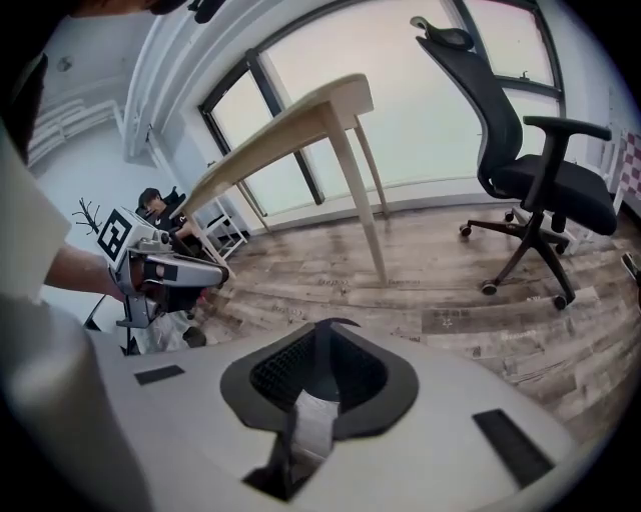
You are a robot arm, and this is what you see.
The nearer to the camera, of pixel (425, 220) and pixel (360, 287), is pixel (360, 287).
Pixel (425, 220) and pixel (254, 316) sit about 1252 mm from each other.
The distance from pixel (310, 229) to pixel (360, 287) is 813 mm.
